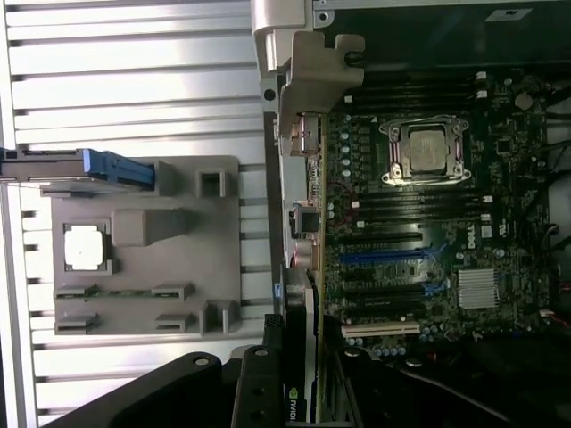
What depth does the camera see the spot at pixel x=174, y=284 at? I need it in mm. 409
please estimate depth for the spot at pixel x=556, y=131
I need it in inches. 16.2
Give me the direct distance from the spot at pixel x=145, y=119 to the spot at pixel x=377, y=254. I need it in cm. 31.4
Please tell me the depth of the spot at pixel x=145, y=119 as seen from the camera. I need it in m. 0.414
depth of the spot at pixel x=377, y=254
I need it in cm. 39.7
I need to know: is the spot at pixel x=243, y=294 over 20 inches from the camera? no
